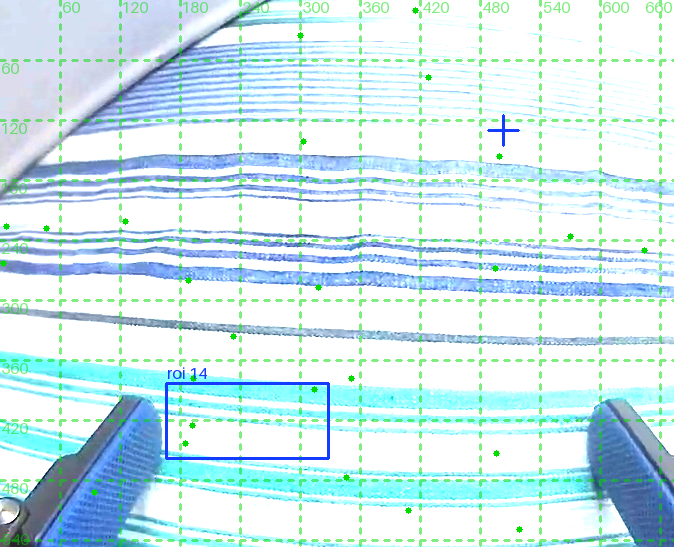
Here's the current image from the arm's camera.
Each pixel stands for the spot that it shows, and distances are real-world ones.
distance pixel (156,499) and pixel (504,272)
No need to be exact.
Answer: Roughly 10cm.
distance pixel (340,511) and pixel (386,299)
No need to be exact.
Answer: Roughly 5cm.
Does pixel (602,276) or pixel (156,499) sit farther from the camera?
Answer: Pixel (602,276).
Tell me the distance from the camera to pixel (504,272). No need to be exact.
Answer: Roughly 13cm.
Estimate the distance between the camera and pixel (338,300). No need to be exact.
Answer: Roughly 13cm.
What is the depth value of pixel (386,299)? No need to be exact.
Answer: Roughly 13cm.
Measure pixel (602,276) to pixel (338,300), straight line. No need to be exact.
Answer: Roughly 7cm.
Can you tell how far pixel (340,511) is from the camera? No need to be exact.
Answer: Roughly 10cm.
